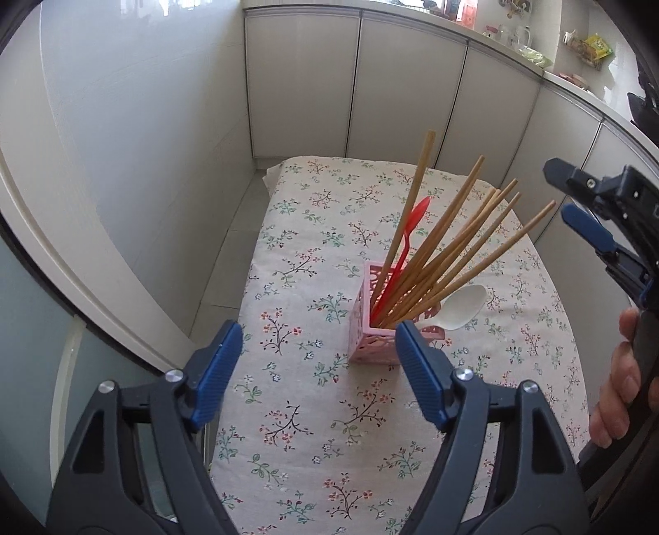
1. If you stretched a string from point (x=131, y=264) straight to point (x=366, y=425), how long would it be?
42.4 centimeters
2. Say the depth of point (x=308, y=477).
18.5 centimeters
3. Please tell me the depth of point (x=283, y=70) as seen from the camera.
70.1 centimeters
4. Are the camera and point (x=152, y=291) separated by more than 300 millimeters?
yes
